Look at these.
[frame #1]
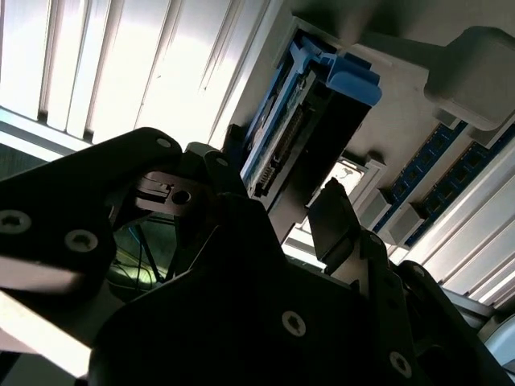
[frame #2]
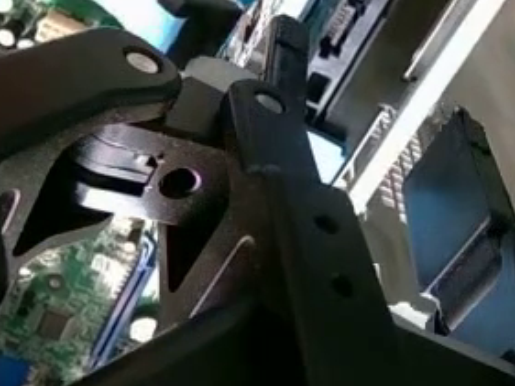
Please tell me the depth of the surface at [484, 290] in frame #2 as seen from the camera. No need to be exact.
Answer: approx. 5 inches
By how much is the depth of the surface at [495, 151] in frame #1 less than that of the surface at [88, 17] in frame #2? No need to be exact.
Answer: 3 inches
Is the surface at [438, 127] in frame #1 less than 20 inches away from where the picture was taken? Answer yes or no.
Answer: yes
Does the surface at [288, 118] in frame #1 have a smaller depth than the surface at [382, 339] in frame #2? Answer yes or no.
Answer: no
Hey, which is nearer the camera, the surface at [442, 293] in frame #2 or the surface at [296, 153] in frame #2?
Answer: the surface at [296, 153] in frame #2
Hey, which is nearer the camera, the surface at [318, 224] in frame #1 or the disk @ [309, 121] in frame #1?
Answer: the disk @ [309, 121] in frame #1
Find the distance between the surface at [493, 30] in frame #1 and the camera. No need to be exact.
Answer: approx. 4 inches
